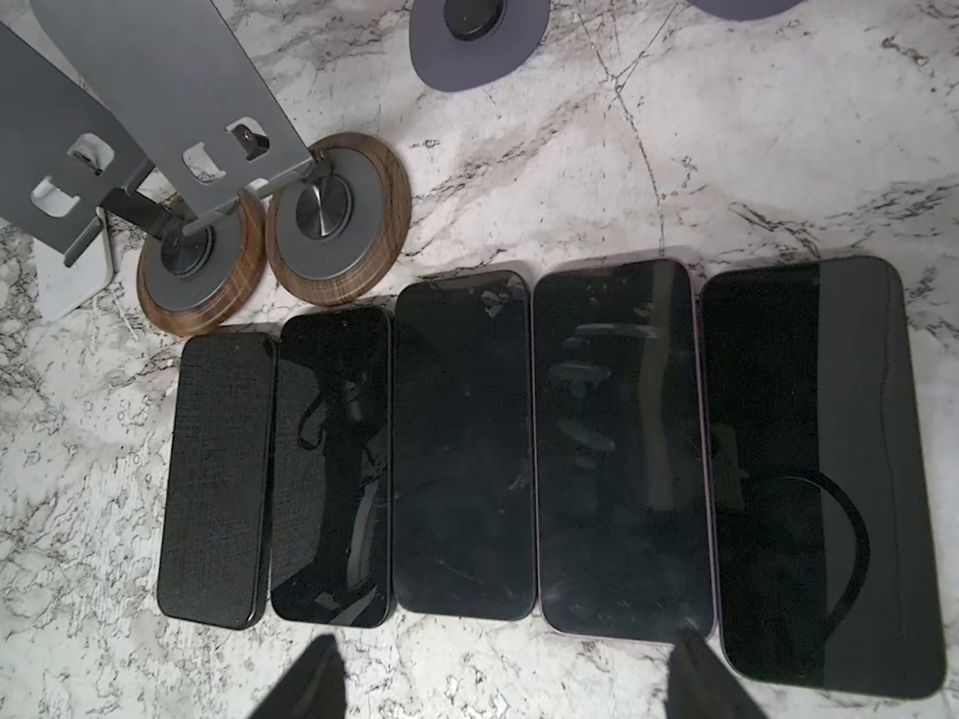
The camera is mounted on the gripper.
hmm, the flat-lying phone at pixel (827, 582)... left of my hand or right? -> Right
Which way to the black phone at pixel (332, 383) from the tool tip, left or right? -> Left
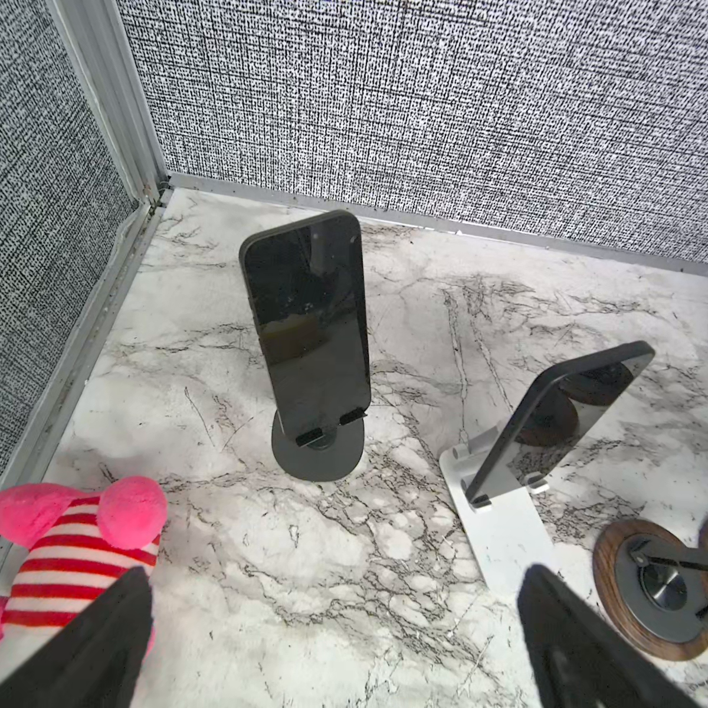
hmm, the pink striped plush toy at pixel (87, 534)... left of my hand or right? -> Left
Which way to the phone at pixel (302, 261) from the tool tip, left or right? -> Left
